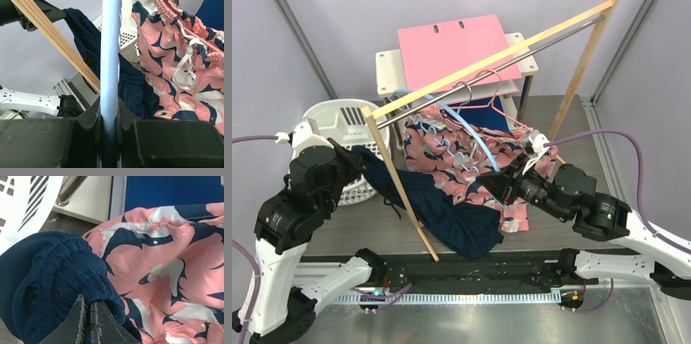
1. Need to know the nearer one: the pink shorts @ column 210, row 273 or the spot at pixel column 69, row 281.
The spot at pixel column 69, row 281.
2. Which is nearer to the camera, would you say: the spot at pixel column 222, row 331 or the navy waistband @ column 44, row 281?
The navy waistband @ column 44, row 281.
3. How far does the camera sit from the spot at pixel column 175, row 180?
Roughly 597 millimetres.
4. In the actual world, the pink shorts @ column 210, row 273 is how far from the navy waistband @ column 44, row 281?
Roughly 200 millimetres.
